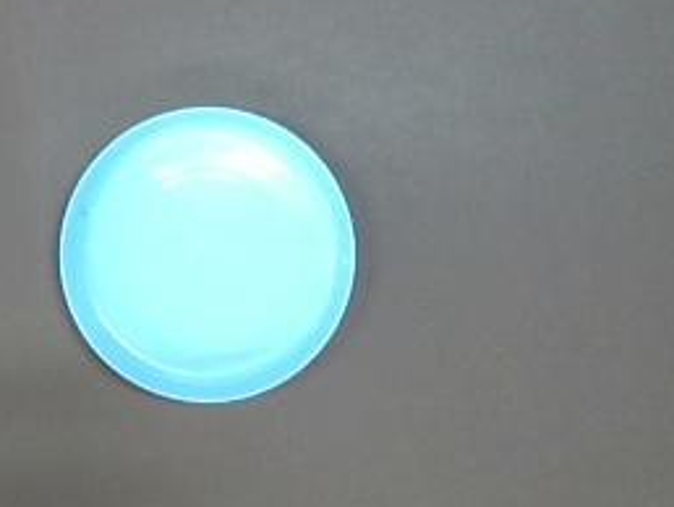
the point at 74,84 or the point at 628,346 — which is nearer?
the point at 74,84

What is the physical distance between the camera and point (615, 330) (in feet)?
2.256

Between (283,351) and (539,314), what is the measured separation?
0.167m

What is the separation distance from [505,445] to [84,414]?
10.69 inches

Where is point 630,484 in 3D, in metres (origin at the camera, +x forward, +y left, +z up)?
(0.693, -0.186, -0.149)

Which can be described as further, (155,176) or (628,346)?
(628,346)

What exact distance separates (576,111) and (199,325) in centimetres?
27.7

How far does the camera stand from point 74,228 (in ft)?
2.049

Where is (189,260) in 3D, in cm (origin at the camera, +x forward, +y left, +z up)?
(64.2, 9.5, -0.4)

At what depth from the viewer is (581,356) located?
0.685 metres

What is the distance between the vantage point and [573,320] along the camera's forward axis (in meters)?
0.683

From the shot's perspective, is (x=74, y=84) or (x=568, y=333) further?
(x=568, y=333)

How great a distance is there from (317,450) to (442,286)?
133 millimetres

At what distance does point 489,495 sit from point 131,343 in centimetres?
25.1

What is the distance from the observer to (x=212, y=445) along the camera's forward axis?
65.1cm

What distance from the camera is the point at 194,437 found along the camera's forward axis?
649 mm

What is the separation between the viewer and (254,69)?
2.117 feet

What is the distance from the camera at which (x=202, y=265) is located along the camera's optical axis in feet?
2.109

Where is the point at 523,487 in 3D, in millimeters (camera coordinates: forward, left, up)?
(682, -117, -150)

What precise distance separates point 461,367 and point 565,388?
0.069 m

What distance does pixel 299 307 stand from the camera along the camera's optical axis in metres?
0.653
